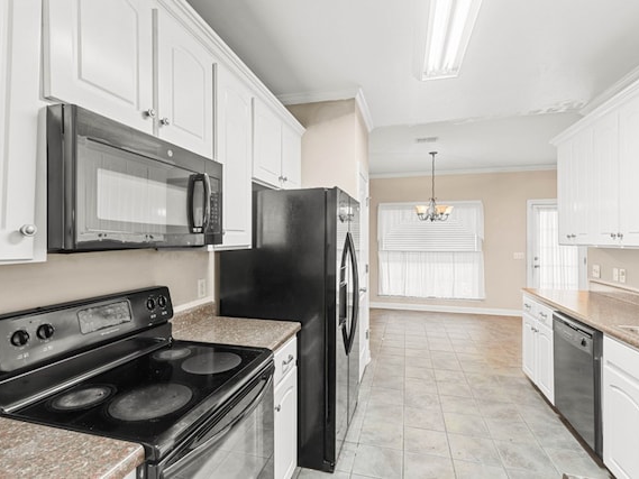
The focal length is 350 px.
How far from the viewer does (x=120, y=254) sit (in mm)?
1575

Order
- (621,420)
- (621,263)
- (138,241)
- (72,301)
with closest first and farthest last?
(138,241)
(72,301)
(621,420)
(621,263)

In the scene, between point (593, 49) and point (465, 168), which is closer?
point (593, 49)

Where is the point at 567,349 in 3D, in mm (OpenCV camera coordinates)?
(1699, 754, 2400)

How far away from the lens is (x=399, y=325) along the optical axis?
5385 mm

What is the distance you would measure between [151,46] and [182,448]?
1.32 m

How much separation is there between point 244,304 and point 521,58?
251cm

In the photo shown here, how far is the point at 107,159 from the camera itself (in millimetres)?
1006

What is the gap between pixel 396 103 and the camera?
10.4ft

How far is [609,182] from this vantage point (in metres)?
2.53

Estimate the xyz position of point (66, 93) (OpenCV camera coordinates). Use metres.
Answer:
(-0.68, -0.39, 0.94)

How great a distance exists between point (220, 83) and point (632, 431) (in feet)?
8.78

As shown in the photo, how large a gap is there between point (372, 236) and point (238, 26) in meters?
5.04

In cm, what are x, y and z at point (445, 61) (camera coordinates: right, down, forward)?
(85, -121, 236)

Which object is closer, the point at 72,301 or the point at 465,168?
the point at 72,301

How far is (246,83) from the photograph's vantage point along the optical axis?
1.96m

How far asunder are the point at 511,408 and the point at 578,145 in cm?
226

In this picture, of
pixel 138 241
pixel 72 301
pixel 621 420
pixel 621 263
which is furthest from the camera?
pixel 621 263

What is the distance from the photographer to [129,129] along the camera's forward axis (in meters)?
1.08

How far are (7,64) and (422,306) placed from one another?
6423 millimetres

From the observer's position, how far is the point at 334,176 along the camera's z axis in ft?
9.75

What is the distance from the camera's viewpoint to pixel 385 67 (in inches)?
99.2
